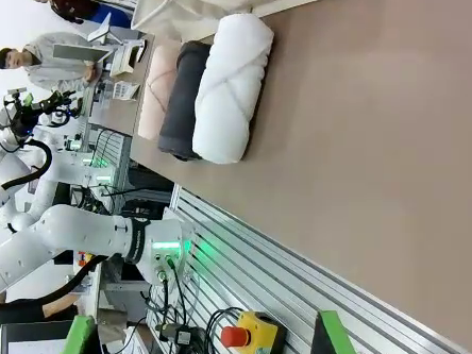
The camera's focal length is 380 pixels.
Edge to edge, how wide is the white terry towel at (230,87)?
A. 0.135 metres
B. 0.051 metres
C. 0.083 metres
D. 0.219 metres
C. 0.083 metres
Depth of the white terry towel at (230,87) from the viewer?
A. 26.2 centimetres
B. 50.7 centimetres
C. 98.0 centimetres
B. 50.7 centimetres
